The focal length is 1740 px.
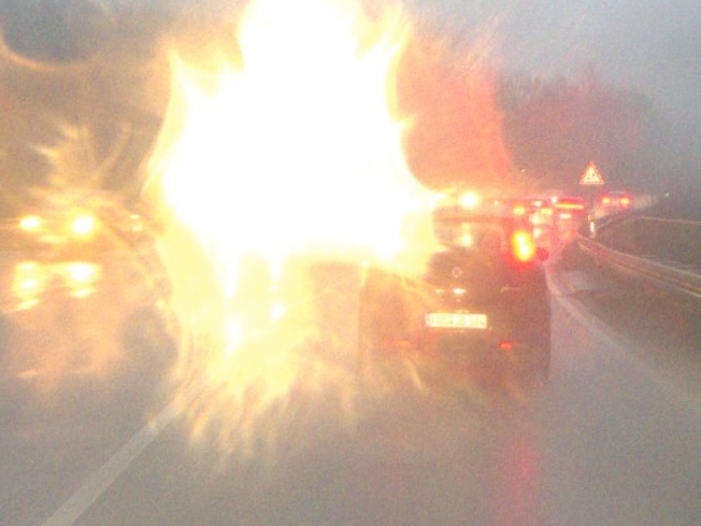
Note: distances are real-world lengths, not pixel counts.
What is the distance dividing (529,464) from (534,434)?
0.24 m

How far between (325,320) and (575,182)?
155ft

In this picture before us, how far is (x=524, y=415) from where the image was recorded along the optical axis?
13.5 metres

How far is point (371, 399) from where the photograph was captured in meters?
13.6

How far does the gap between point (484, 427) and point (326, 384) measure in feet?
4.25

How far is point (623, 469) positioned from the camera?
9638 millimetres

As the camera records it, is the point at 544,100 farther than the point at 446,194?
Yes

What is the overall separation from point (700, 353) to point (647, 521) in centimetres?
924

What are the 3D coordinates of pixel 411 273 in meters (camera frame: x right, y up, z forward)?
(0.47, -0.08, 13.63)

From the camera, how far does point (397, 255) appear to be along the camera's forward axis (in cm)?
1386

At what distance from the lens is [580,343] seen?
13.6 metres

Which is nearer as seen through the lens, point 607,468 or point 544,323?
point 607,468

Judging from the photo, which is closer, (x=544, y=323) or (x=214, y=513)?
(x=214, y=513)

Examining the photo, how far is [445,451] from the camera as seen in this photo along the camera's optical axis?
13.6m

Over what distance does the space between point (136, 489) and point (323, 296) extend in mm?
4737

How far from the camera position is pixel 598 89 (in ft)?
197

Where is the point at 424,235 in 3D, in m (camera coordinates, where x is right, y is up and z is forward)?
(0.58, 0.21, 13.57)

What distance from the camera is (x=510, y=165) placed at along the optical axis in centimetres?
6041

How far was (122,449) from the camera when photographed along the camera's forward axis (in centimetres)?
1010

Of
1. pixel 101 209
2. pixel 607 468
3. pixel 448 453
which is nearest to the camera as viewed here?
pixel 607 468

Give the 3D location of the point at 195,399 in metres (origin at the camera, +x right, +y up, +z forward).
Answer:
(-1.13, -0.94, 12.76)

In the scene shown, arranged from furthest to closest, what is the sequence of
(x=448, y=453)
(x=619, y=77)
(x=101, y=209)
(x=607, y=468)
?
(x=619, y=77)
(x=101, y=209)
(x=448, y=453)
(x=607, y=468)

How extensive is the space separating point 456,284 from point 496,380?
0.78 m
